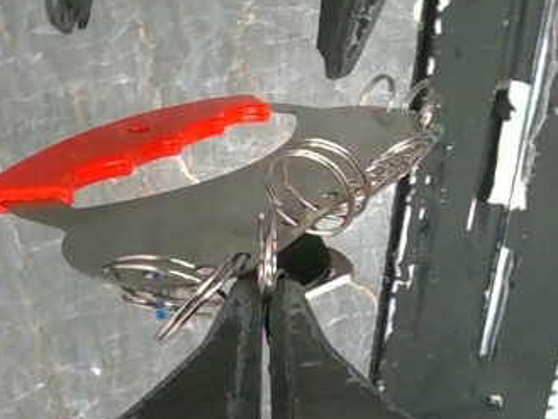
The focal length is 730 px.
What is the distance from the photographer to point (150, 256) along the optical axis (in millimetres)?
141

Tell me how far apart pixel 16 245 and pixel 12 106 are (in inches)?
2.94

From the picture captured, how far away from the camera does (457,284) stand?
432mm

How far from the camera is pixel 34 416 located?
1.382 ft

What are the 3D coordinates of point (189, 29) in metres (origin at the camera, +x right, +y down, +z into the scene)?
(-0.045, -0.090, 0.365)

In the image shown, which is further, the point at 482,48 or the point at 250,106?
the point at 482,48

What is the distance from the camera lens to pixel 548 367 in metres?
0.459

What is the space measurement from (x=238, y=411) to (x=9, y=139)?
0.318m

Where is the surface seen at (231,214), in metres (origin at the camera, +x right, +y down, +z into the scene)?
(-0.010, 0.001, 0.155)

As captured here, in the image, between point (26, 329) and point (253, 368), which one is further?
point (26, 329)

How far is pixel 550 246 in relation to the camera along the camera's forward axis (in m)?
0.432

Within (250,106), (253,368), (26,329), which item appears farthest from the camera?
(26,329)

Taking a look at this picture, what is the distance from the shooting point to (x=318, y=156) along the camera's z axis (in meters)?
0.170

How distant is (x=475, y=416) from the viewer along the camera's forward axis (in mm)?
463

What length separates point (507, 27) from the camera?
15.27 inches

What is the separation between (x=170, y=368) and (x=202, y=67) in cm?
17.4

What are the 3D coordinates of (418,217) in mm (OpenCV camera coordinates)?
(78, 5, 416)

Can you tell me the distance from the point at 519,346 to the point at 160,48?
0.278 m

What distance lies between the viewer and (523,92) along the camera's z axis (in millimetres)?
400

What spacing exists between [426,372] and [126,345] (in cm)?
18.1

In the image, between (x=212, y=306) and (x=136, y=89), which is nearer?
(x=212, y=306)

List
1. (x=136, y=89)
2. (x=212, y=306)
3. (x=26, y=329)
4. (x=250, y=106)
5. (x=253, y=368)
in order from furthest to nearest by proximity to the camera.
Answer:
(x=26, y=329) → (x=136, y=89) → (x=250, y=106) → (x=212, y=306) → (x=253, y=368)

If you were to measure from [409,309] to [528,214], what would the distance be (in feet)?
0.288
